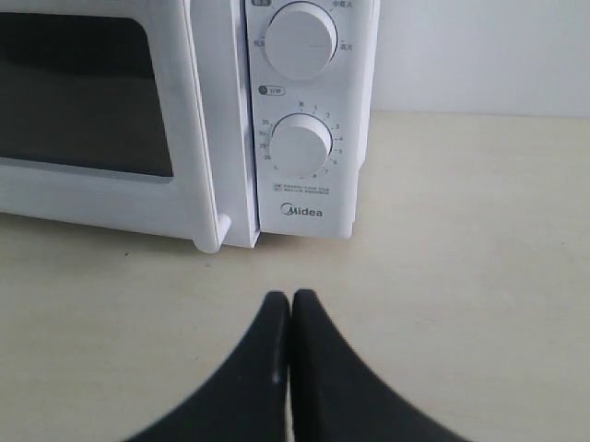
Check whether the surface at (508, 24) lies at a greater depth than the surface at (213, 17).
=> yep
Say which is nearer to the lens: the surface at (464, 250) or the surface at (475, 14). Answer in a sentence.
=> In the depth comparison of the surface at (464, 250) and the surface at (475, 14), the closer one is the surface at (464, 250).
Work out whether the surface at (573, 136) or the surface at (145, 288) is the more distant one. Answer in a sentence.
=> Of the surface at (573, 136) and the surface at (145, 288), the more distant from the viewpoint is the surface at (573, 136).
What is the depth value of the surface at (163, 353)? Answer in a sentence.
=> In this image, the depth of the surface at (163, 353) is roughly 32.2 cm.
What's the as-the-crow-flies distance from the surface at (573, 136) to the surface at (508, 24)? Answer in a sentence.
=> Going straight from the surface at (573, 136) to the surface at (508, 24) covers 16.6 cm.
